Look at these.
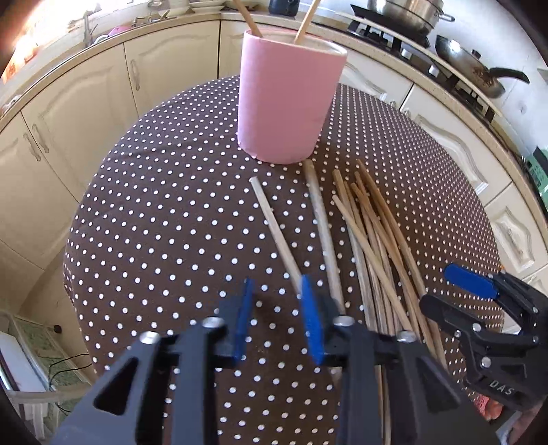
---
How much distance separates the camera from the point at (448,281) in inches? Maybe 6.5 inches.
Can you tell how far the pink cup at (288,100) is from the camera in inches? The pink cup at (288,100) sits about 5.0 inches away.
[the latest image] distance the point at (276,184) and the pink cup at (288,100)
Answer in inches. Around 3.2 inches, point to point.
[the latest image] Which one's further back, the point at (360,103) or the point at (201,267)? The point at (360,103).
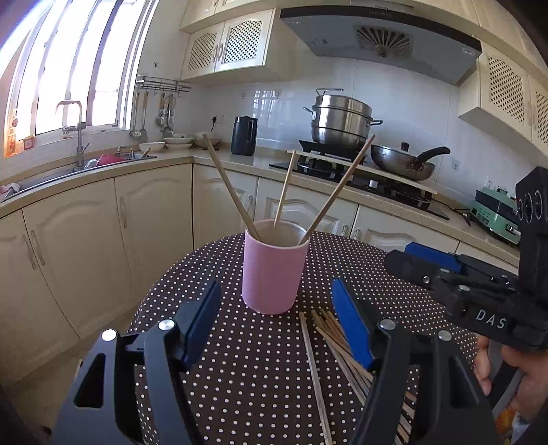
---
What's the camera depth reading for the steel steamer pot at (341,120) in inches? Roughly 30.7 inches.
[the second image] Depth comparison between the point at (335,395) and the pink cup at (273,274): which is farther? The pink cup at (273,274) is the farther one.
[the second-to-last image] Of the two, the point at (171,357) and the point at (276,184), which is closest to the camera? The closer one is the point at (171,357).
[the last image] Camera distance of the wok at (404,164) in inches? About 26.6 inches.
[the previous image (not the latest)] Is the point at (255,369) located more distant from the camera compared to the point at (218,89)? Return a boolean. false
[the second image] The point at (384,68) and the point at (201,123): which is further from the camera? The more distant is the point at (201,123).
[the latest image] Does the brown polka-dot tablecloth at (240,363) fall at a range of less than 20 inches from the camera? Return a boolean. true
